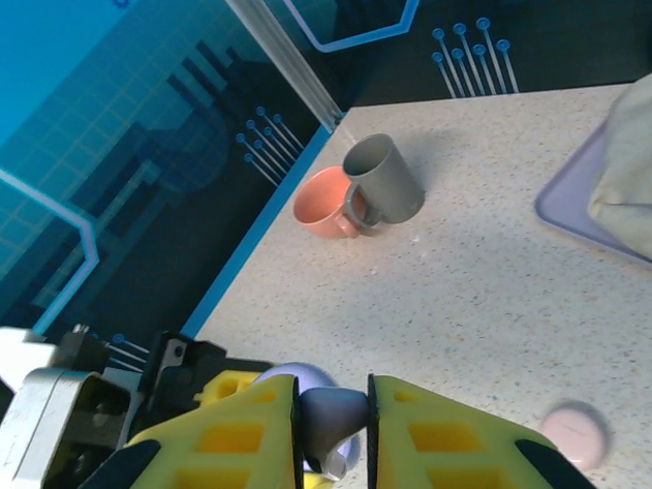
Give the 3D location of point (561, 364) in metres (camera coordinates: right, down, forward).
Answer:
(0.228, 0.116, 0.386)

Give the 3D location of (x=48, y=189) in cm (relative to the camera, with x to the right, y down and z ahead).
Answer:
(-43.5, -8.6, 63.0)

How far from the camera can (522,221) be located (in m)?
0.50

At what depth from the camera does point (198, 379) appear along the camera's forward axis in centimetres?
19.4

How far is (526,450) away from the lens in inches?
2.31

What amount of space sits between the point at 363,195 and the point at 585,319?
30.7cm

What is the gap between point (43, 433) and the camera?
0.13 meters

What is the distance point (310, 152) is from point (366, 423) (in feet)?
2.86

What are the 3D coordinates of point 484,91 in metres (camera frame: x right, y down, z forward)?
(0.262, -0.253, 0.665)

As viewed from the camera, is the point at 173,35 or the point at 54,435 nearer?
the point at 54,435

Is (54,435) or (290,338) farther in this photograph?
(290,338)

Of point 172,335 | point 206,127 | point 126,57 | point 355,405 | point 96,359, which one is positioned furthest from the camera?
point 206,127

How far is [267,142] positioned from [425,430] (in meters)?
0.85

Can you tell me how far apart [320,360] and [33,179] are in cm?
51.4

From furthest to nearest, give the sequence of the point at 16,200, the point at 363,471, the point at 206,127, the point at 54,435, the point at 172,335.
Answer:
the point at 206,127, the point at 16,200, the point at 363,471, the point at 172,335, the point at 54,435

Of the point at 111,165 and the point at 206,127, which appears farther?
the point at 206,127

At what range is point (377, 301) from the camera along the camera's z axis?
55.7cm

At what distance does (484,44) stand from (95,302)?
0.76 m

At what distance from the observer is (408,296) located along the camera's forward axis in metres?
0.53

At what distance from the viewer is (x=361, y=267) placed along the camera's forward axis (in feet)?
2.01

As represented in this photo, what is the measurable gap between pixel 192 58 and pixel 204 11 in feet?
0.28

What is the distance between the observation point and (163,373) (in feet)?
0.66

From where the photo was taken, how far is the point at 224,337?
704 millimetres
